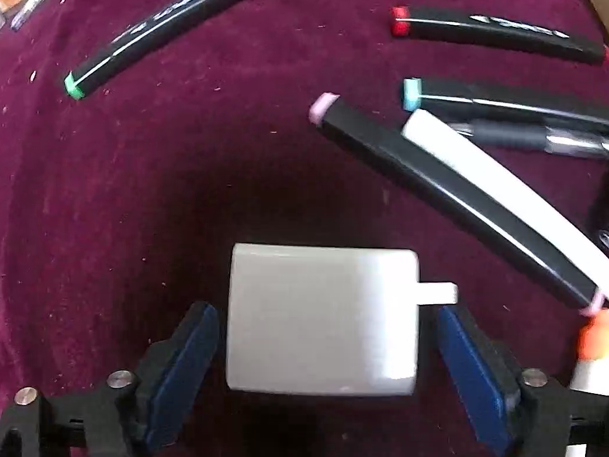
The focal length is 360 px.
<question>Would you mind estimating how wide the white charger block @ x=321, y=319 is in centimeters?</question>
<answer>About 5.8 centimeters.</answer>
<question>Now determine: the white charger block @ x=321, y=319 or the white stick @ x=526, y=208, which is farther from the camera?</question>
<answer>The white stick.</answer>
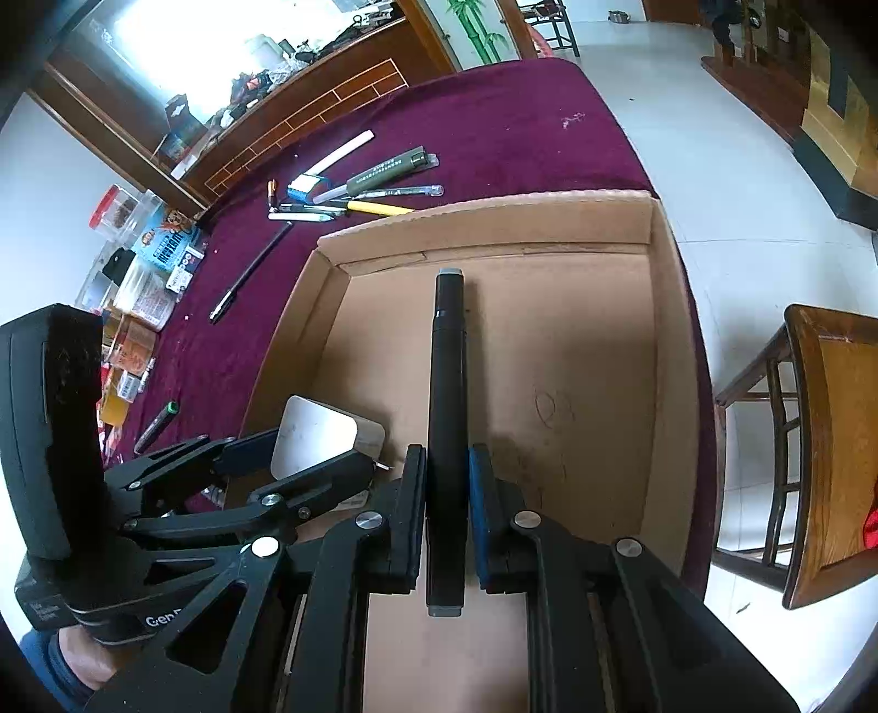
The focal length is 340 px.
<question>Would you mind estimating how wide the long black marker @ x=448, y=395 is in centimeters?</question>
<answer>About 1.5 centimeters.</answer>
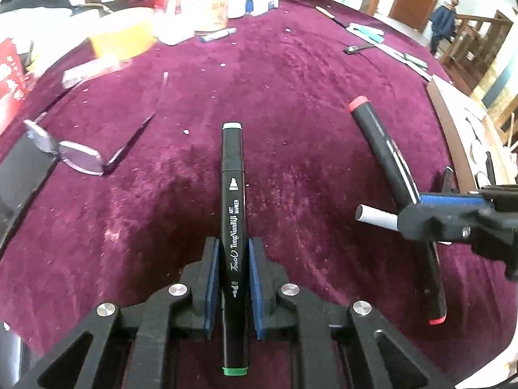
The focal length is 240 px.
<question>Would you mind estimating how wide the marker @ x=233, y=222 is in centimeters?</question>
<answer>About 1.3 centimeters.</answer>
